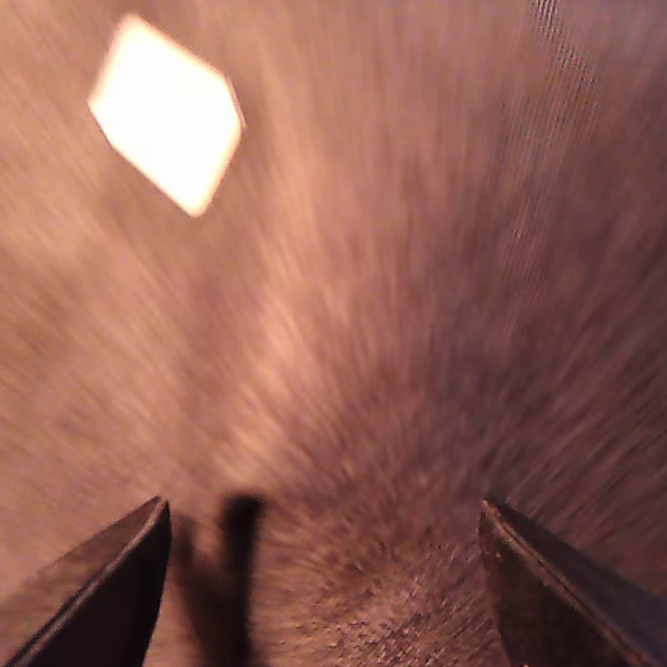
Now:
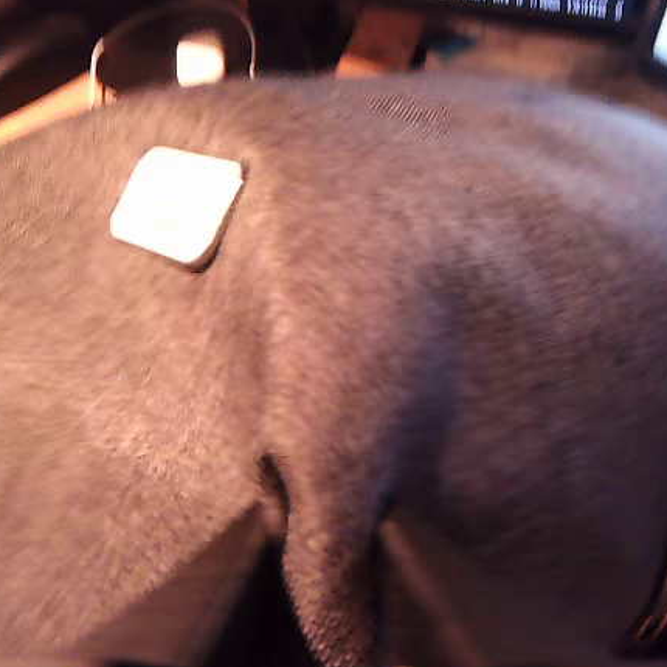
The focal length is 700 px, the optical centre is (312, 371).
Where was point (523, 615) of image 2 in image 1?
on the gripper
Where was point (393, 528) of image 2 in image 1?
on the gripper
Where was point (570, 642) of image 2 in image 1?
on the gripper
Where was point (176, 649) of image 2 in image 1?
on the gripper
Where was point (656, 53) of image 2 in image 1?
out of view
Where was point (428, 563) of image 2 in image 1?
on the gripper
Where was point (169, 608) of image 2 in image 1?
on the gripper
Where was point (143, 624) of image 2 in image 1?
on the gripper
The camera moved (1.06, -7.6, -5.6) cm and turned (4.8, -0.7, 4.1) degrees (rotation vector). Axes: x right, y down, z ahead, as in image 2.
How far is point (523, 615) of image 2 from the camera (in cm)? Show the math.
Same point in image 1: it moves with the camera, so can't triangulate
Estimated depth ≈ 8.8 cm
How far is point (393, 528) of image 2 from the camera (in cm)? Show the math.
Same point in image 1: it moves with the camera, so can't triangulate
Estimated depth ≈ 11.6 cm
